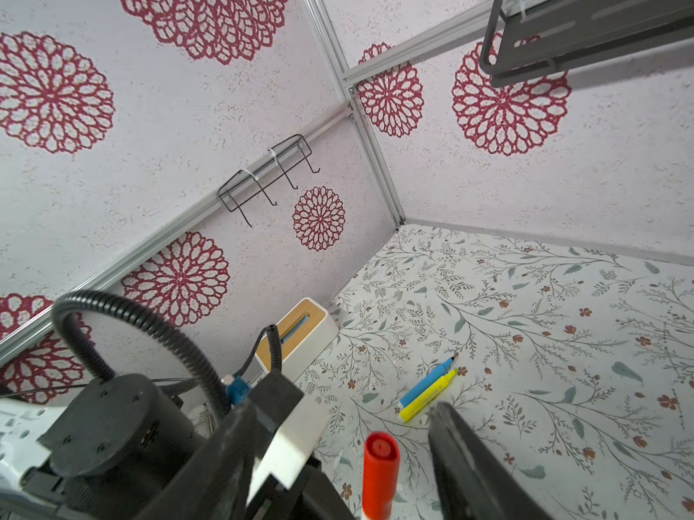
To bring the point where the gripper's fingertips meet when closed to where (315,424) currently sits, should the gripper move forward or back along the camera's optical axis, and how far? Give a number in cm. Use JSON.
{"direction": "forward", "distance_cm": 6.7}

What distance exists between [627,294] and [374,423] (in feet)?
1.47

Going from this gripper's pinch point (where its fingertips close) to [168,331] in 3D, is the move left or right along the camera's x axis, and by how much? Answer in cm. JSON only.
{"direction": "left", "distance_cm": 8.7}

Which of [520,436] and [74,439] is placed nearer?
[74,439]

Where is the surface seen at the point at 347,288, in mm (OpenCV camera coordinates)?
(2, 73, 802)

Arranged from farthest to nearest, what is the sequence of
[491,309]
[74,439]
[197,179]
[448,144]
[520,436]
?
[448,144]
[197,179]
[491,309]
[520,436]
[74,439]

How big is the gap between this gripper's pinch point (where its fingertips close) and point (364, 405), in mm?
478

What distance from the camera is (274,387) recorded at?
170mm

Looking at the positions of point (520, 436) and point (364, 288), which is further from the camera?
point (364, 288)

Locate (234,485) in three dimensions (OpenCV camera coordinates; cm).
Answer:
(-3.0, 5.7, 7.9)

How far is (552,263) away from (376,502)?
58.1 cm

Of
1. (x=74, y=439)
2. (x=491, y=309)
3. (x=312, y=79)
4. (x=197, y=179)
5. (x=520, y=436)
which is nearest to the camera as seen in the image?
(x=74, y=439)

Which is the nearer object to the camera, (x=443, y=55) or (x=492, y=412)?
(x=492, y=412)

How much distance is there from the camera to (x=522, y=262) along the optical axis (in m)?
0.60

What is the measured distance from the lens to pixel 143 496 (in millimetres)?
180

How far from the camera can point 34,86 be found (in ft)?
1.51

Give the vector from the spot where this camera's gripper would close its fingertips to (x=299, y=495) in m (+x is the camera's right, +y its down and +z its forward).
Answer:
(-0.029, 0.096, 0.098)

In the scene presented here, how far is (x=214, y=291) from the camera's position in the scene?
69.0 cm

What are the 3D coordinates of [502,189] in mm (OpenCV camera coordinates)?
(349, -149, 650)

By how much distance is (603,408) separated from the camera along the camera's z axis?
0.38 meters

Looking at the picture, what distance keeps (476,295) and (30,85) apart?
0.85 meters

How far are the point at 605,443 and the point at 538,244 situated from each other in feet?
1.19

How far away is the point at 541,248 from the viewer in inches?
23.70

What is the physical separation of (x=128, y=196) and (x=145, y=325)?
55.1 cm

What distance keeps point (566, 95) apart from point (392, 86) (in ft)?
1.17

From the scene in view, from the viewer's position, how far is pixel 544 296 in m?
0.52

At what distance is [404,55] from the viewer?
58.6cm
